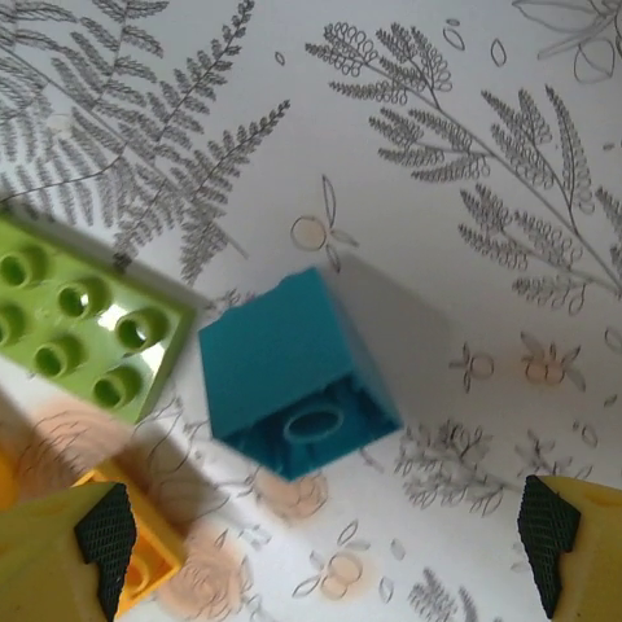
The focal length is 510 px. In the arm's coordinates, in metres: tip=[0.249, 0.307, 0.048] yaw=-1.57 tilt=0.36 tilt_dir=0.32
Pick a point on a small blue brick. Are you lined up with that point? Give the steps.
Small blue brick: at (290, 382)
Spot straight below the gripper: (336, 455)
Offset right in the picture ≈ -0.006 m
Offset up in the picture ≈ 0.022 m
Picture right, in the arm's axes = (cos(yaw), sin(yaw)) = (cos(-1.57), sin(-1.57)) = (0.001, -1.000)
Picture up, in the arm's axes = (-sin(yaw), cos(yaw)) = (1.000, 0.001)
Move = offset right × picture right + offset up × picture up = -0.006 × (0.001, -1.000) + 0.022 × (1.000, 0.001) = (0.022, 0.006) m
New position = tip + move = (0.249, 0.307) + (0.022, 0.006) = (0.271, 0.313) m
Distance to move = √(0.022² + 0.006²) = 0.023 m
Lined up (within 0.02 m)? 0.023 ≥ 0.02, so no
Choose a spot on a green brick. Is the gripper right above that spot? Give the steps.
Green brick: at (44, 305)
Spot straight below the gripper: (336, 455)
Offset right in the picture ≈ -0.070 m
Offset up in the picture ≈ 0.035 m
Picture right, in the arm's axes = (cos(yaw), sin(yaw)) = (cos(-1.57), sin(-1.57)) = (0.001, -1.000)
Picture up, in the arm's axes = (-sin(yaw), cos(yaw)) = (1.000, 0.001)
Move = offset right × picture right + offset up × picture up = -0.070 × (0.001, -1.000) + 0.035 × (1.000, 0.001) = (0.035, 0.070) m
New position = tip + move = (0.249, 0.307) + (0.035, 0.070) = (0.284, 0.377) m
Distance to move = √(0.035² + 0.070²) = 0.078 m
Lined up (within 0.02 m)? 0.078 ≥ 0.02, so no
